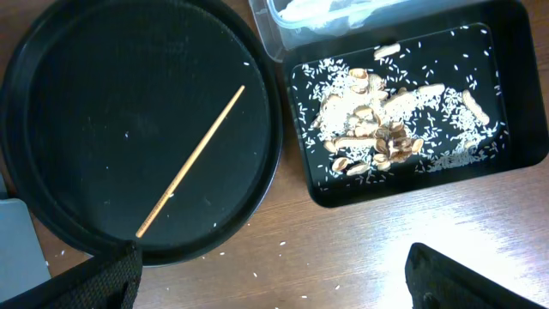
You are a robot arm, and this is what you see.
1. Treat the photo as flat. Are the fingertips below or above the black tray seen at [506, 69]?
below
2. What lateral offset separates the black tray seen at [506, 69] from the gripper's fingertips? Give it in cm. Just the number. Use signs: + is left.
-28.0
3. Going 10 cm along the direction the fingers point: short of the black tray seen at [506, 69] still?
yes
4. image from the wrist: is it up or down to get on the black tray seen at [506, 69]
up
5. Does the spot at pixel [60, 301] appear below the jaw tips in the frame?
yes
